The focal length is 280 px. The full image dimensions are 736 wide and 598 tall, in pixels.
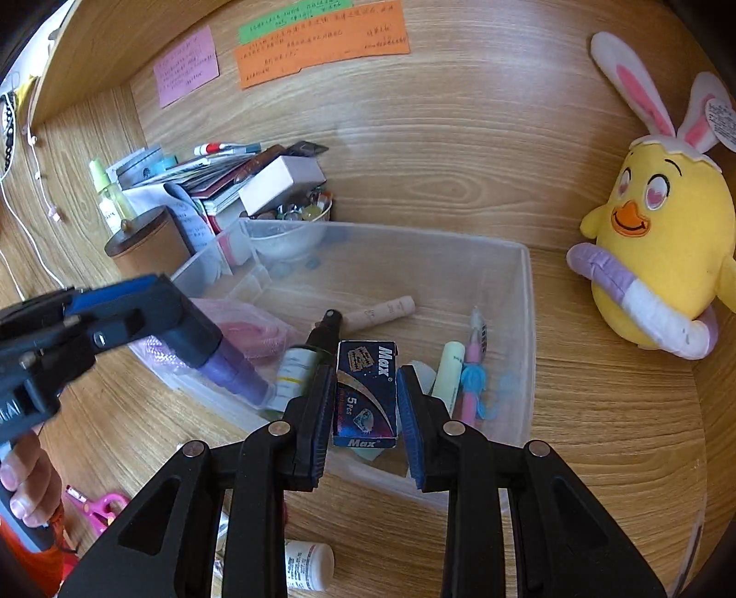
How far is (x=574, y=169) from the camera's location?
20.4 centimetres

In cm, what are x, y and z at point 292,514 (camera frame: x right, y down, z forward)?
(-4.2, 12.5, 13.3)

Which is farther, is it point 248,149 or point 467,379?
point 248,149

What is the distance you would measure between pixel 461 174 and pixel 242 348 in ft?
0.854

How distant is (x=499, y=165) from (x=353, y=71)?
17.7 centimetres

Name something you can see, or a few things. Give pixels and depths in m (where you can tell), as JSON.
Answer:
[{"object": "pink pouch", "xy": [248, 331], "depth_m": 0.176}, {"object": "white bottle", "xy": [305, 566]}, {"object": "spray bottle", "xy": [303, 359], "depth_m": 0.163}, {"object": "yellow plush chick", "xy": [663, 248]}, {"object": "clear plastic bin", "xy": [525, 322]}, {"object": "beige tube", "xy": [381, 310], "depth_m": 0.226}]

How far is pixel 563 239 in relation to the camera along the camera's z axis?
0.259 m

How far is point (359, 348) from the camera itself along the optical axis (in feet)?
0.415

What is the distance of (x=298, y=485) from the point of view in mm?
61

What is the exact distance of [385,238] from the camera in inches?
8.10

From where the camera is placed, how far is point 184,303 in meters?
0.110

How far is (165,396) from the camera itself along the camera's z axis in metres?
0.204

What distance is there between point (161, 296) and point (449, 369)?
6.53 inches

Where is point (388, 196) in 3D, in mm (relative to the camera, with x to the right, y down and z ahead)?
(30, -125, 309)

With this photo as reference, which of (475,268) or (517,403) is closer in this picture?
(517,403)

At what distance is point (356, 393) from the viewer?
0.113 metres

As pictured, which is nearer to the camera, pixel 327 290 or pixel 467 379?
pixel 467 379

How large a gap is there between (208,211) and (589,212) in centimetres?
41.7
